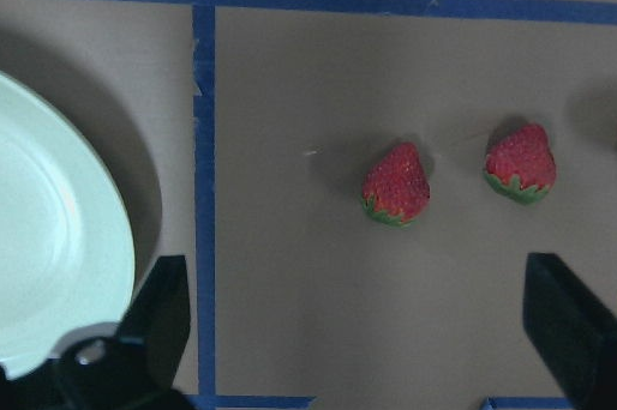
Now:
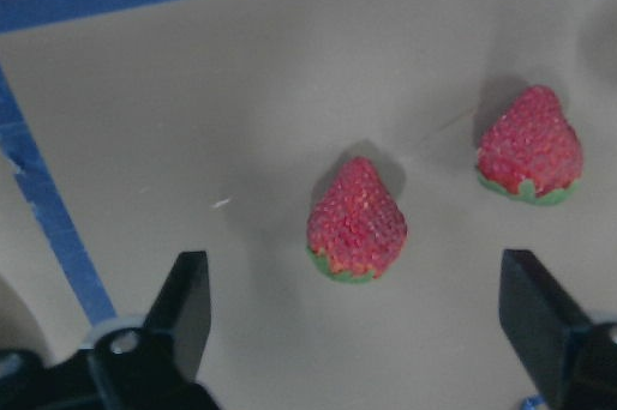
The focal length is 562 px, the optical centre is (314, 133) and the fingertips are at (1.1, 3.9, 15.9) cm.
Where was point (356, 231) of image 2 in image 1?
[398, 183]
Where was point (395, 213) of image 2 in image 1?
[424, 182]
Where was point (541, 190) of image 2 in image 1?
[524, 184]
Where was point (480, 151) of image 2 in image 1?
[489, 156]
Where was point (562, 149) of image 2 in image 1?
[542, 161]
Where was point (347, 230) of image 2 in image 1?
[392, 181]
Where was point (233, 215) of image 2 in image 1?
[315, 162]
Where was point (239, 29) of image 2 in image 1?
[357, 38]
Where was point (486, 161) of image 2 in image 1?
[491, 161]
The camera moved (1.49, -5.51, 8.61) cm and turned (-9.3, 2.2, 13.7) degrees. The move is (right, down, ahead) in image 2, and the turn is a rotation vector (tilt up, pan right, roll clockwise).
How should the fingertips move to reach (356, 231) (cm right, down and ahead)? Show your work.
Match in image 1: (398, 183)
Lens distortion: small
Corrected for the turn = (398, 183) rotated by (9.3, -2.2, -13.7) degrees = (375, 74)
Shift in y = 74 - 231 = -157 px
Pixels from centre = 74 - 133 = -59 px
Depth = (focal length * move down - pixels from centre * move ahead) / shift = (562 * (-5.51) - (-59) * 8.61) / (-157) = (-3096.62 - (-507.99)) / (-157) = -2588.63 / (-157) = 16.5 cm
Right of the camera = (x - centre x) * depth / focal length = (356 - 314) * 16.5 / 562 = 1.2 cm
Down from the camera = (y - centre y) * depth / focal length = (231 - 133) * 16.5 / 562 = 2.9 cm
Offset = (right, down, depth) - fingertips = (1.2, 2.9, 16.5) - (1.1, 3.9, 15.9) = (0.1, -1.0, 0.6) cm
Would closing now pinch that exact spot? maybe
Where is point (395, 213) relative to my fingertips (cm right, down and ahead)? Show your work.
Match in image 1: (424, 182)
Lens distortion: small
Corrected for the turn = (424, 182) rotated by (9.3, -2.2, -13.7) degrees = (400, 67)
Shift in y = 67 - 213 = -146 px
Pixels from centre = 67 - 133 = -66 px
Depth = (focal length * move down - pixels from centre * move ahead) / shift = (562 * (-5.51) - (-66) * 8.61) / (-146) = (-3096.62 - (-568.26)) / (-146) = -2528.36 / (-146) = 17.3 cm
Right of the camera = (x - centre x) * depth / focal length = (395 - 314) * 17.3 / 562 = 2.5 cm
Down from the camera = (y - centre y) * depth / focal length = (213 - 133) * 17.3 / 562 = 2.5 cm
Offset = (right, down, depth) - fingertips = (2.5, 2.5, 17.3) - (1.1, 3.9, 15.9) = (1.4, -1.4, 1.4) cm
Would closing now pinch that exact spot? no
